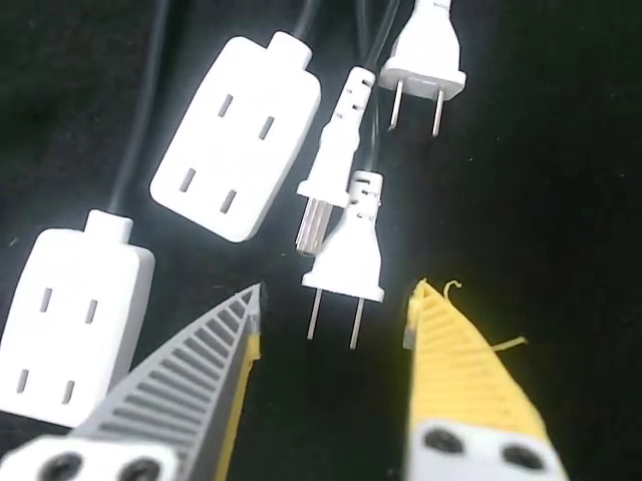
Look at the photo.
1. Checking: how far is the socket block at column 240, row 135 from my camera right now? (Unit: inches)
4.7 inches
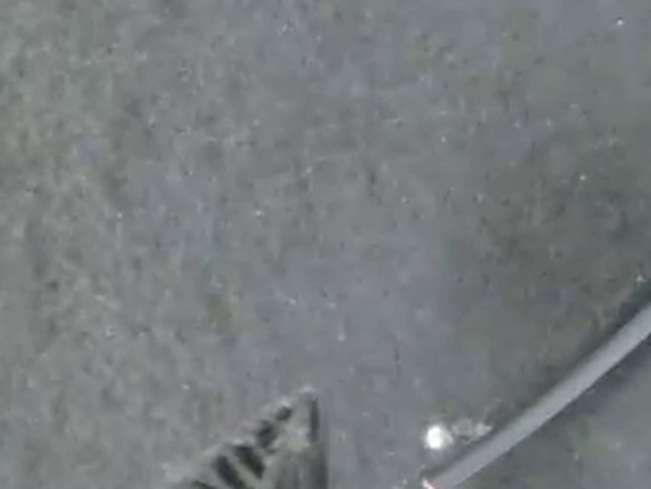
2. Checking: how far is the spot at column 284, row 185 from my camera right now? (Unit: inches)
6.6 inches
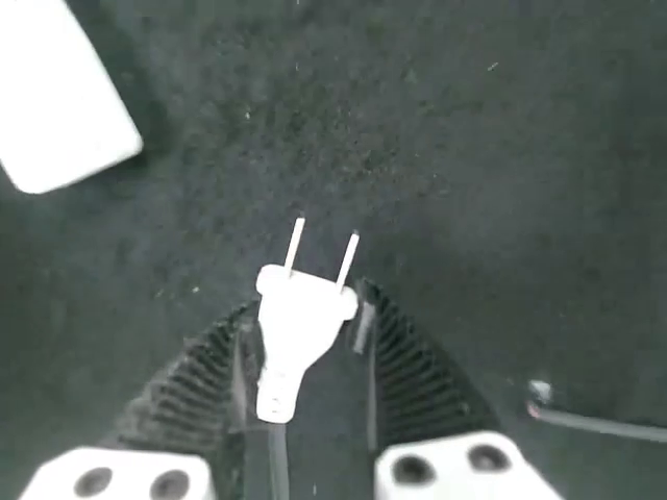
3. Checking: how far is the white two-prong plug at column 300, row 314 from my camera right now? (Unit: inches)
4.7 inches
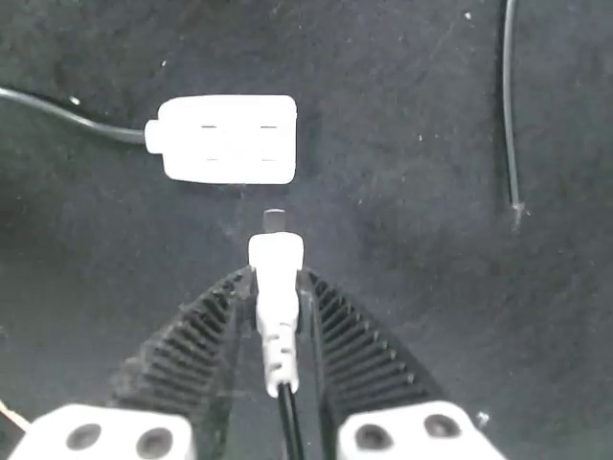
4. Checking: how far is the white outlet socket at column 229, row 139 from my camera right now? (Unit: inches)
6.3 inches
